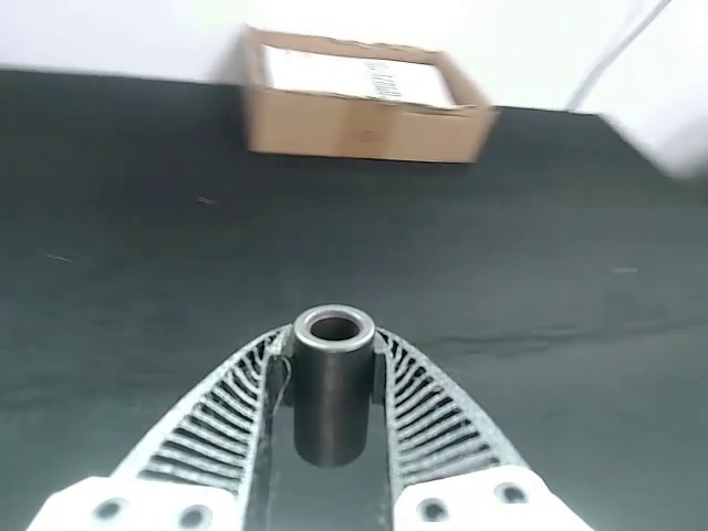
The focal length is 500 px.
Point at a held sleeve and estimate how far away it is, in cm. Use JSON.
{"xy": [333, 387], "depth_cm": 11.9}
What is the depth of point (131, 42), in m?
0.498
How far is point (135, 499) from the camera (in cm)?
7.2
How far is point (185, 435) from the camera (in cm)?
9.1
